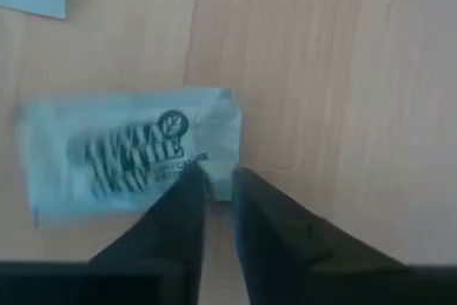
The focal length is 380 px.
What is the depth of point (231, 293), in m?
0.092
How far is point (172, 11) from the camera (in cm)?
9.0
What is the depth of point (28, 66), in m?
0.092
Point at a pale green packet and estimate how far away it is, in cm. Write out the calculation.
Pixel: (110, 144)
Endpoints: (23, 163), (239, 141)
Size in the image = sqrt((239 - 23)^2 + (163 - 141)^2) = 217 px
Physical size ≈ 5.2 cm
Distance from the camera = focal length * physical size / size in the image = 380 * 5.2 / 217 = 9.1 cm
